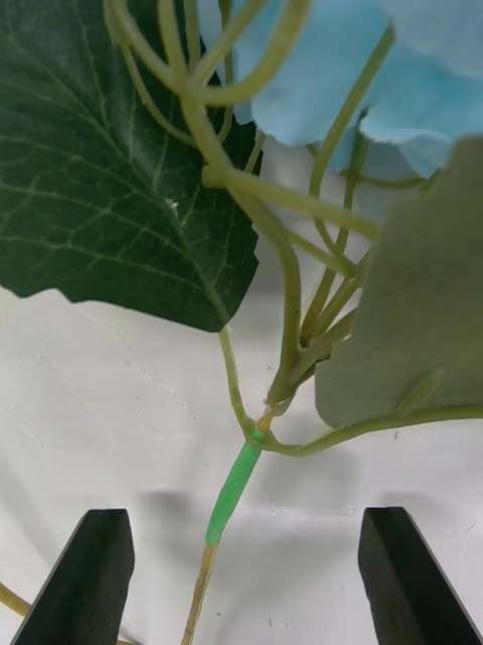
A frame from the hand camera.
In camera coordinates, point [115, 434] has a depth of 15 cm.
